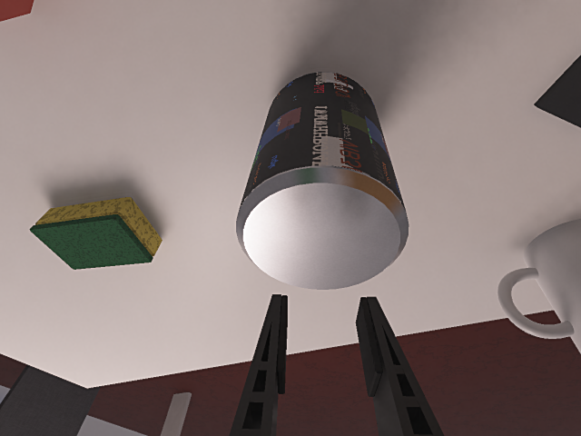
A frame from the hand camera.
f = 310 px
Which is the closer of the two, the can @ (322,188) or the sponge @ (99,233)? The can
I need to know which is nearer the camera, the spot at pixel (106,198) or the spot at pixel (149,14). The spot at pixel (149,14)
From where this photo was taken, how far away is the spot at pixel (107,171)? 25.2 cm
Looking at this photo, is the spot at pixel (322,24) farther from the camera than the spot at pixel (55,216)? No
Of the two, the spot at pixel (109,259) and the spot at pixel (461,10), which is closest to the camera? The spot at pixel (461,10)
Find the real distance, not the image one, between the can @ (322,188) and the sponge @ (99,233). 23.3 cm
Measure how far the spot at pixel (109,259) and the spot at pixel (55,216) are from each other. 5.7 cm
